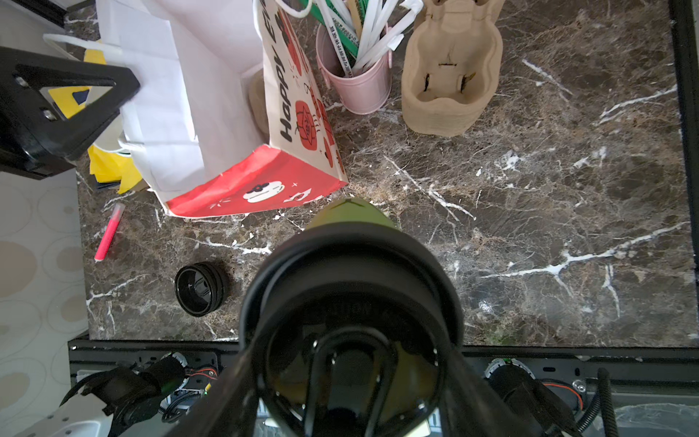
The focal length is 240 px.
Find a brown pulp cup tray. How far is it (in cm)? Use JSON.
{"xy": [450, 75], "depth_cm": 31.9}
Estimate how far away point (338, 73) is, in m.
0.374
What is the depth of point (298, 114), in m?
0.231
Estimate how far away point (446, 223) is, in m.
0.394
